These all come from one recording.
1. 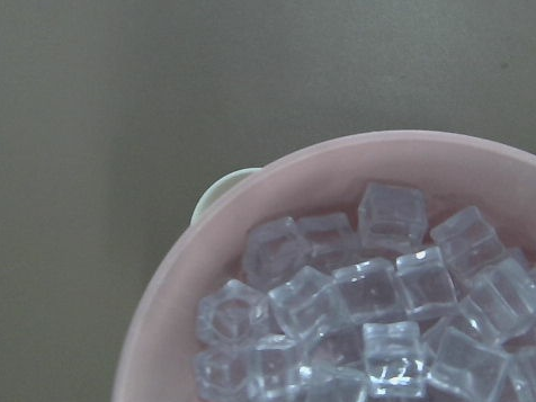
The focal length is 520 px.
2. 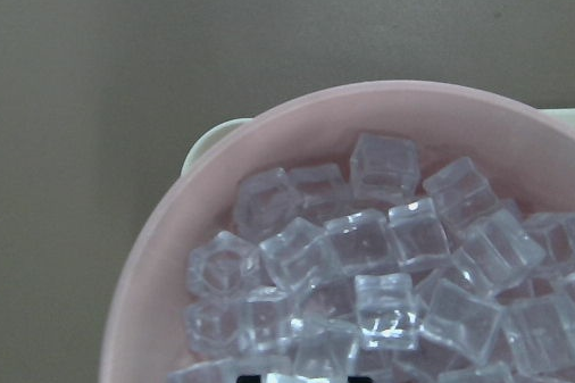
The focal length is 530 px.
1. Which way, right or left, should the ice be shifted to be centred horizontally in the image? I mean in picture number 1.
left
